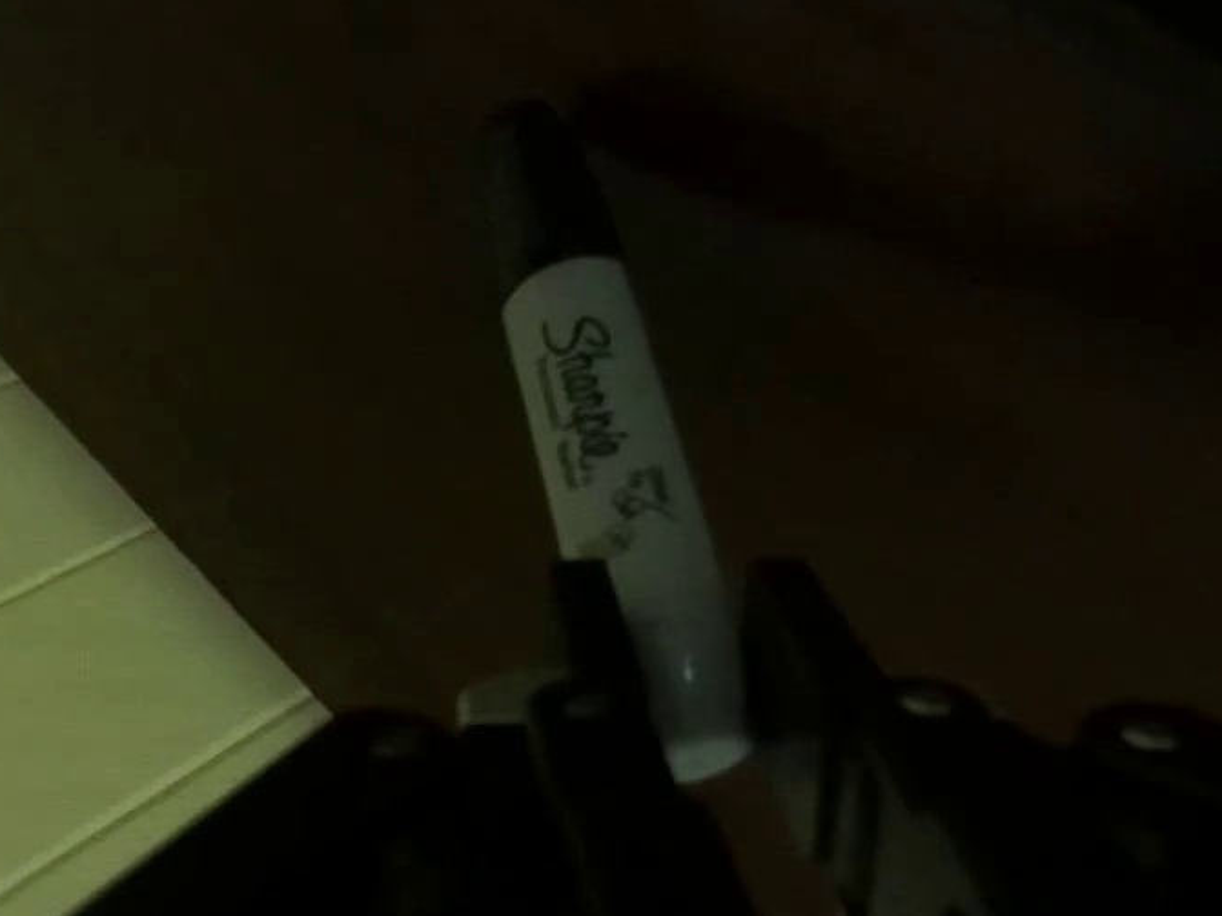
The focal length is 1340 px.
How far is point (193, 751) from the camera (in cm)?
43.6
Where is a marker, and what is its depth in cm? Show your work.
Location: (592, 385)
Endpoints: (539, 465), (674, 423)
Apparent size = √((674 − 539)² + (465 − 423)²) = 141 px
True size ≈ 2.0 cm
Distance = focal length × true size / apparent size = 1340 × 2.0 / 141 = 19.0 cm
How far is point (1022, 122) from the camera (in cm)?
20.0
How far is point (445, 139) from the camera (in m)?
0.29
